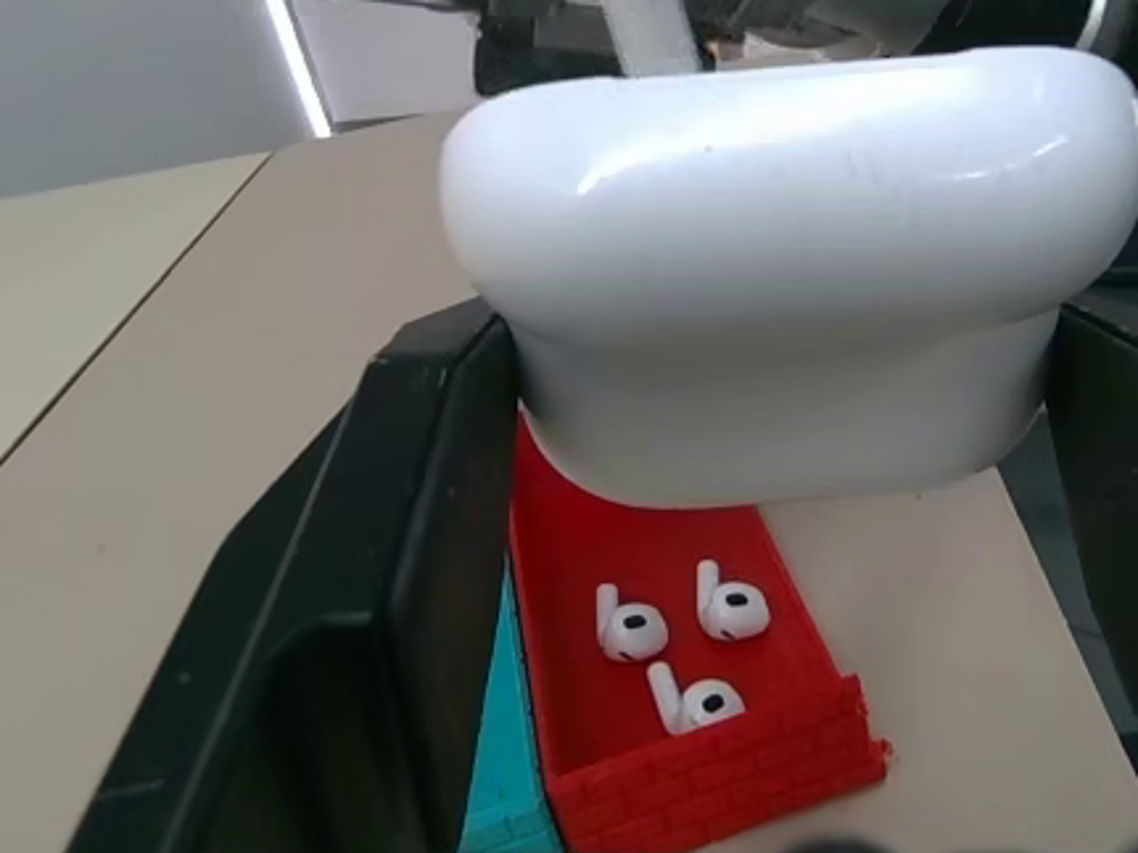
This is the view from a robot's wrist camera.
* **the open case grasp width:** 4.9 centimetres
* **depth reading for the open case:** 7.8 centimetres
